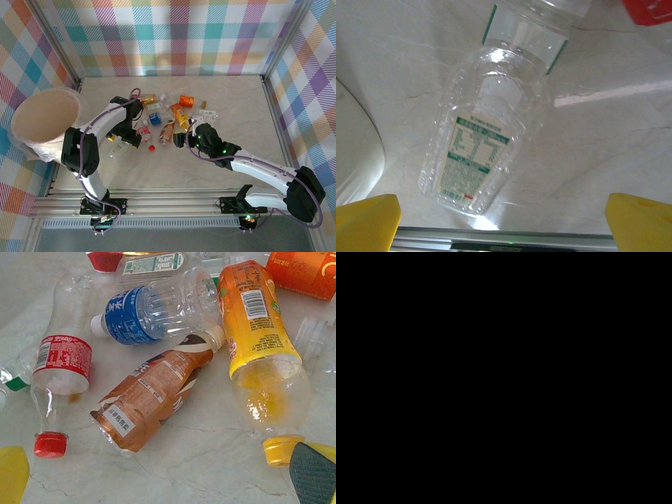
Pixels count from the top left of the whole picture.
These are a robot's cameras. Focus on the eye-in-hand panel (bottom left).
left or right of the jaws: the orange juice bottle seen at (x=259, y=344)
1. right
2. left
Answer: 1
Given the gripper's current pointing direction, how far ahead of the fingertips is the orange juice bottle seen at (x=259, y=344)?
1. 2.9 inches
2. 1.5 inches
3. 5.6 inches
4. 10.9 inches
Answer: 3
